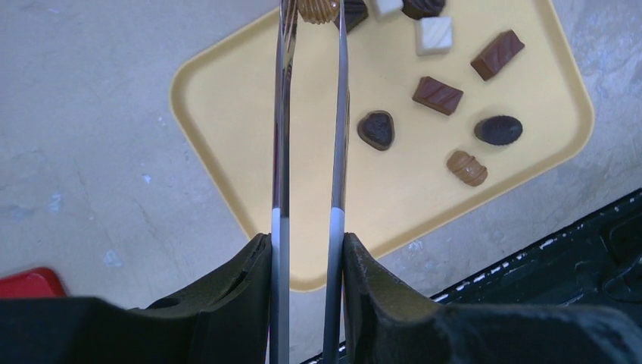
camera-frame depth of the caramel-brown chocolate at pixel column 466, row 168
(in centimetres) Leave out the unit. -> 26.9
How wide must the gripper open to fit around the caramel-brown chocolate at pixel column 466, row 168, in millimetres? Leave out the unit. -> 21
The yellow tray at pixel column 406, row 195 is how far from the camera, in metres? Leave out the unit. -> 0.288
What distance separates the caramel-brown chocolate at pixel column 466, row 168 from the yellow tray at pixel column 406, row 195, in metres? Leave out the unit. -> 0.054
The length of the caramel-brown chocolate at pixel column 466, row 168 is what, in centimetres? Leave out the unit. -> 3.4
